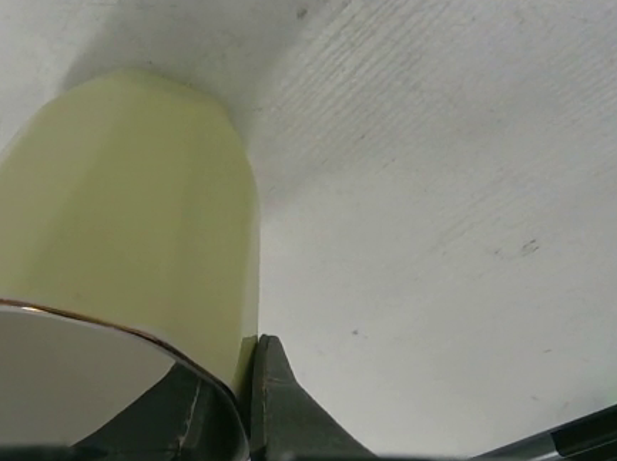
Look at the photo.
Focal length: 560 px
Relative to the end effector, the pale yellow-green mug near (x=126, y=219) falls on the left.
